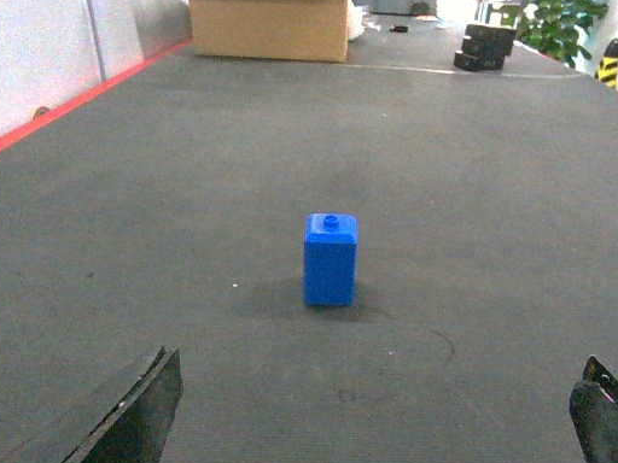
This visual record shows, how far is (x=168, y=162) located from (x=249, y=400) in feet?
1.642

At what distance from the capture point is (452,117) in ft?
3.344

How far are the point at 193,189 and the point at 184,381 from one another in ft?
1.170

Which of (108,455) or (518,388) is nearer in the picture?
(108,455)

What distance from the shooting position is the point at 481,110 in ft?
3.522

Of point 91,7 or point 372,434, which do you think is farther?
point 91,7

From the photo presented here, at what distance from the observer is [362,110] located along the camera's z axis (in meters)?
1.048

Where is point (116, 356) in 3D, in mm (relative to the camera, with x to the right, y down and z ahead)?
(-153, 100, 396)

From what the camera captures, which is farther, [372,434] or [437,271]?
[437,271]

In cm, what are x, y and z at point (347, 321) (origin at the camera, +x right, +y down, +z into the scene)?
(3.3, 8.0, 43.0)

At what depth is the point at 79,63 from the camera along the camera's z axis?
1118mm

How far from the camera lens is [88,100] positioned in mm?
1066

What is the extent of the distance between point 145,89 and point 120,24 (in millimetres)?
281

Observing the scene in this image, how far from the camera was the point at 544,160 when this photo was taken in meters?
0.803

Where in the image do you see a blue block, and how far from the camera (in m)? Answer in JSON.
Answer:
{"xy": [332, 261], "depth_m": 0.423}

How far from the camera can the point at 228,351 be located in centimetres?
39.9

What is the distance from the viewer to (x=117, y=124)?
92.9 cm

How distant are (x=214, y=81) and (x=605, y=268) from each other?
1017mm
